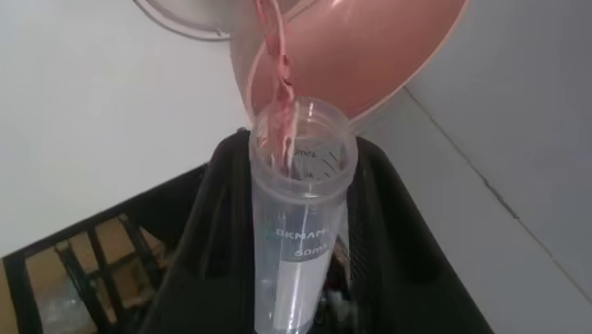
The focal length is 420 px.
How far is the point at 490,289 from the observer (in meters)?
0.455

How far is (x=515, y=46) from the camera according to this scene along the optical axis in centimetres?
31.5

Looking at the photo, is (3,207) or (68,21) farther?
(3,207)

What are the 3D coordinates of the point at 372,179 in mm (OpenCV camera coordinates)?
(19, 3, 104)

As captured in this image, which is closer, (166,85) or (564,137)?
(166,85)

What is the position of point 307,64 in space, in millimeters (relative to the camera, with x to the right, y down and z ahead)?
(8, -73, 298)

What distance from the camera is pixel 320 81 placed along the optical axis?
303mm

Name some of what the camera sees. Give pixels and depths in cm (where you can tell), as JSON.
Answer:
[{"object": "red stream", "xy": [272, 36]}, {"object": "tube", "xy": [297, 233], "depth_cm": 11.7}]

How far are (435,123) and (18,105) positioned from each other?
0.373 m

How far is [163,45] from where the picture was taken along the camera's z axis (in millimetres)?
252

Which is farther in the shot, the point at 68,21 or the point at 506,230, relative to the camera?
the point at 506,230

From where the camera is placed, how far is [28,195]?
294 mm

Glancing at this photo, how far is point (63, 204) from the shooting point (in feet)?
1.061

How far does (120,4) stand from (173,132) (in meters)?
0.128

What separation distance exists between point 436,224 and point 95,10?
0.414 meters

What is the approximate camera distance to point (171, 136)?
0.332 meters

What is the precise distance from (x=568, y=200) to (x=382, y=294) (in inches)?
12.69

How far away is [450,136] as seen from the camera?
1.409 feet
